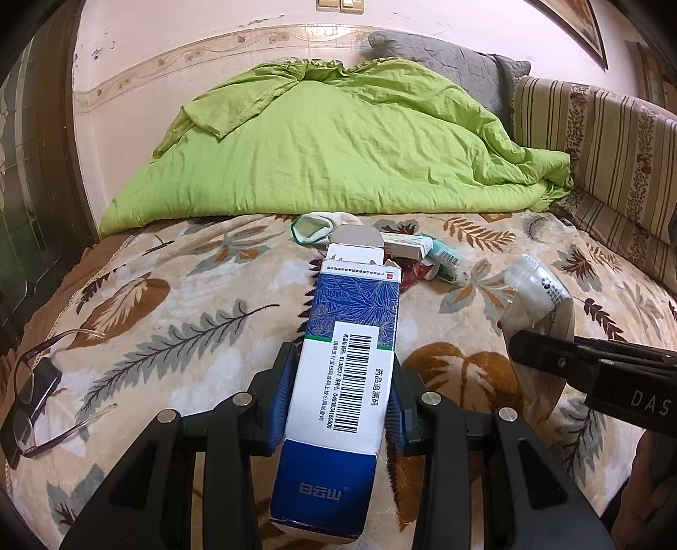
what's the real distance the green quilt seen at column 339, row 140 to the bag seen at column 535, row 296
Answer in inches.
20.6 inches or so.
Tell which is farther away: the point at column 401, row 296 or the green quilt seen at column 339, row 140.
The more distant is the green quilt seen at column 339, row 140.
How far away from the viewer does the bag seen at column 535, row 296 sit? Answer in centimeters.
Roughly 10.5 centimeters from the viewpoint.
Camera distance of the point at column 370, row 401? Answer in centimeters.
It's 8.3 centimeters away.
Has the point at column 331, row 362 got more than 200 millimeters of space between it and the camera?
no
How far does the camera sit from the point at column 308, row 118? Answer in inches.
It's 19.5 inches away.
